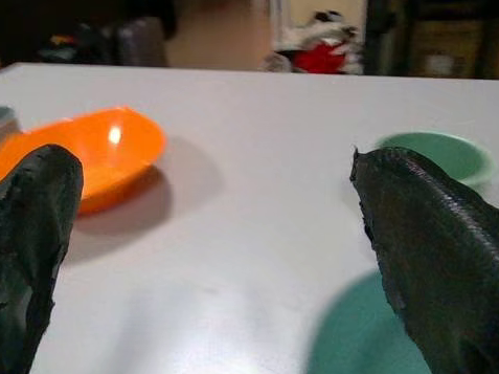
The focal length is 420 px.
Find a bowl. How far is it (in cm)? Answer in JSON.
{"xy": [460, 157], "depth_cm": 36.0}
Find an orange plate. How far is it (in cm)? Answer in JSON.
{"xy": [117, 144], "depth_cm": 51.8}
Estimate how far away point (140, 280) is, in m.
0.35
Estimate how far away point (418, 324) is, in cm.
7.7
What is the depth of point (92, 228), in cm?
41.0
